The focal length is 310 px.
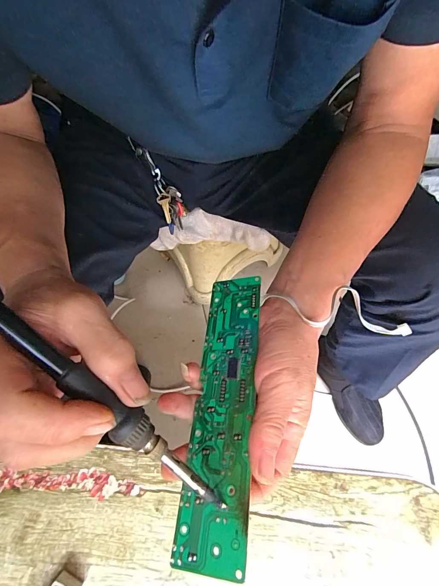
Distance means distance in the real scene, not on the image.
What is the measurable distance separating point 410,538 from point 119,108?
0.469 metres

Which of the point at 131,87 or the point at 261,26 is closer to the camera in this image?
the point at 261,26

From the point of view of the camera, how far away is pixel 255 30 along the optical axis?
0.251 meters

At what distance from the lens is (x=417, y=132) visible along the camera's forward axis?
30.5cm

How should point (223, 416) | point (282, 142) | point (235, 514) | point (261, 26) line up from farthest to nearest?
point (282, 142) → point (261, 26) → point (223, 416) → point (235, 514)

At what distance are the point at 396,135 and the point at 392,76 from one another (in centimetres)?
5.2

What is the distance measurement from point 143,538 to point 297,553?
125 millimetres

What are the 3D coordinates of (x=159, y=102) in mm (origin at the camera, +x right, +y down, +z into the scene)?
(-58, -183, 299)

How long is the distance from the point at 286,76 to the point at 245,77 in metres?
0.038

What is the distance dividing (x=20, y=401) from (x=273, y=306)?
191 mm

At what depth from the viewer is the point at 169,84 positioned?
0.278m

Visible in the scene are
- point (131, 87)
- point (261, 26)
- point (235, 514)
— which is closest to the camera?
point (235, 514)

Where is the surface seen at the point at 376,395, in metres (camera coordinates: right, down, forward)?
(0.291, 0.191, 0.579)

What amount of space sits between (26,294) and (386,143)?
13.34 inches

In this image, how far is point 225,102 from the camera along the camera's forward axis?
30.6 cm

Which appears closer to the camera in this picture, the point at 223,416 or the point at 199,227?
the point at 223,416

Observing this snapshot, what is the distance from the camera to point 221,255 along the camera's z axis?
0.703 m

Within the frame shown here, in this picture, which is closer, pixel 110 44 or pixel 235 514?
pixel 235 514

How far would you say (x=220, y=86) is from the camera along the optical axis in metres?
0.287

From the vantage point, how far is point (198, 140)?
348 millimetres

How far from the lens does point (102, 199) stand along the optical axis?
387 mm

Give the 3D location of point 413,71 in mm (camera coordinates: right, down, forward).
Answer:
(166, -190, 266)

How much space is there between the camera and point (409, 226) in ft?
1.069
